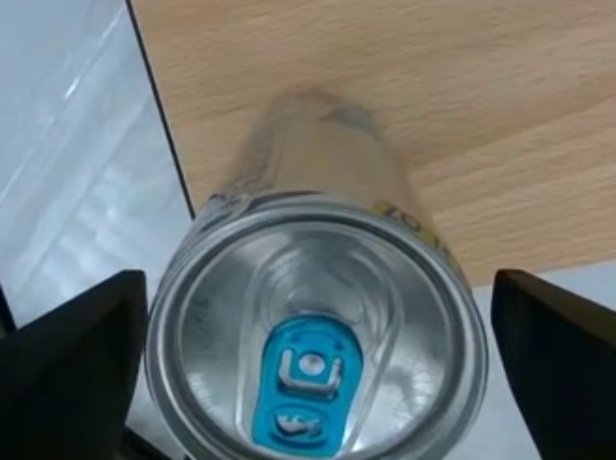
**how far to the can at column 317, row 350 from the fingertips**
I'd put it at 1.2 centimeters.

